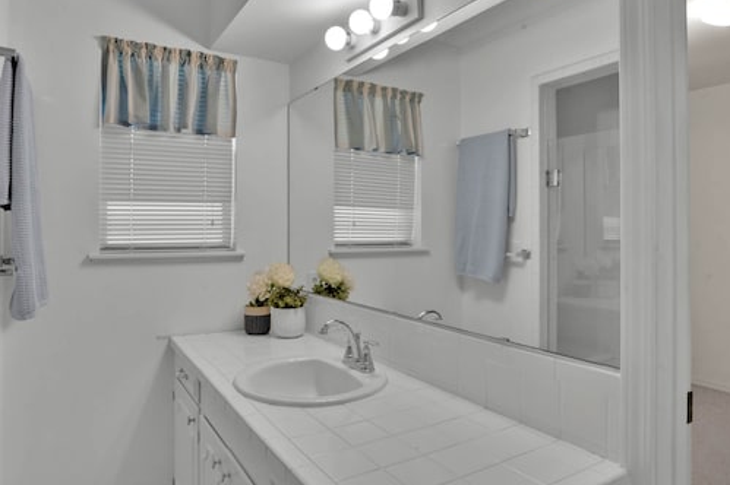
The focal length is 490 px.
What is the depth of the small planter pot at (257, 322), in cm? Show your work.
Edges: (257, 305), (257, 335)
Actual size: about 14.4 cm
Size in pixels = 335 - 305 = 30 px
Depth = focal length * actual size / size in pixels = 490 * 14.4 / 30 = 235.2 cm
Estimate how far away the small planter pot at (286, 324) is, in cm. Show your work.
Edges: (270, 322), (306, 322)
Actual size: about 16.6 cm
Size in pixels = 306 - 270 = 36 px
Depth = focal length * actual size / size in pixels = 490 * 16.6 / 36 = 225.9 cm
